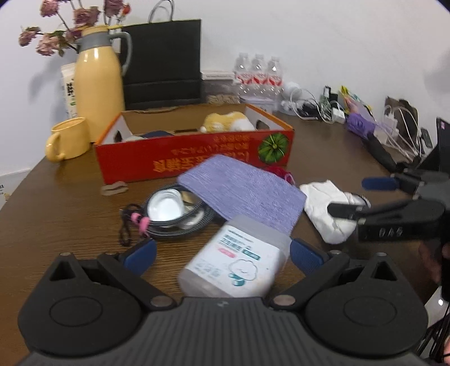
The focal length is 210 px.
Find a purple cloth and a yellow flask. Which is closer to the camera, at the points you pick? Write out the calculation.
Purple cloth: at (244, 191), depth: about 24.2 cm
Yellow flask: at (98, 78), depth: about 39.5 cm
Compare the depths: 24.2 < 39.5
Closer: purple cloth
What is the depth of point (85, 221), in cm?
23.6
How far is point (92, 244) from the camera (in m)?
0.206
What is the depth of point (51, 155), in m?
0.332
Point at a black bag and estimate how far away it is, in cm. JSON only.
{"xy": [163, 61], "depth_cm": 53.6}
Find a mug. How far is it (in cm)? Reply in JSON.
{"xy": [67, 139], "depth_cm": 36.7}
